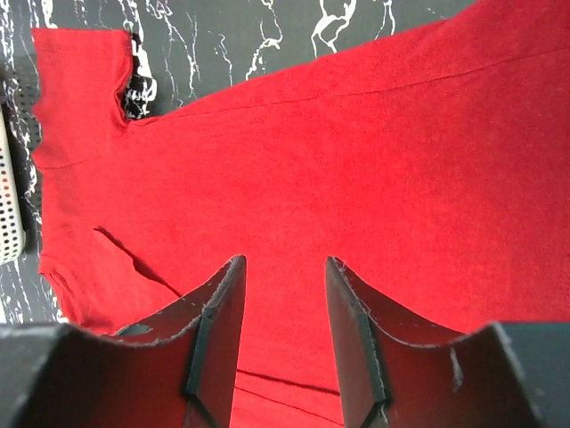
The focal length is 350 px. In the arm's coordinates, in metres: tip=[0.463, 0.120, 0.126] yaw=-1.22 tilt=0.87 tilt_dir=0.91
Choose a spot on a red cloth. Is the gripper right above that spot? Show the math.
Red cloth: pixel (406, 155)
Spot straight below the gripper: (371, 224)
Gap right in the image ≈ 0.022 m
Gap up in the image ≈ 0.046 m
Image right, in the arm's axes = (cos(yaw), sin(yaw)) = (cos(-1.22), sin(-1.22)) = (0.344, -0.939)
Image up, in the arm's axes = (-sin(yaw), cos(yaw)) = (0.939, 0.344)
Move = gap right * image right + gap up * image up = 0.022 * (0.344, -0.939) + 0.046 * (0.939, 0.344) = (0.051, -0.005) m
Target = tip + move = (0.463, 0.120) + (0.051, -0.005) = (0.514, 0.115) m
Length of the move = sqrt(0.051^2 + (-0.005)^2) = 0.051 m
Lined up (within 0.02 m)? 0.051 >= 0.02, so no
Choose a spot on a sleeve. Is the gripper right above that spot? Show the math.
Sleeve: pixel (84, 66)
Spot straight below the gripper: (371, 224)
Gap right in the image ≈ -0.323 m
Gap up in the image ≈ 0.147 m
Image right, in the arm's axes = (cos(yaw), sin(yaw)) = (cos(-1.22), sin(-1.22)) = (0.344, -0.939)
Image up, in the arm's axes = (-sin(yaw), cos(yaw)) = (0.939, 0.344)
Move = gap right * image right + gap up * image up = -0.323 * (0.344, -0.939) + 0.147 * (0.939, 0.344) = (0.027, 0.354) m
Target = tip + move = (0.463, 0.120) + (0.027, 0.354) = (0.490, 0.474) m
Length of the move = sqrt(0.027^2 + 0.354^2) = 0.355 m
Lined up (within 0.02 m)? 0.355 >= 0.02, so no
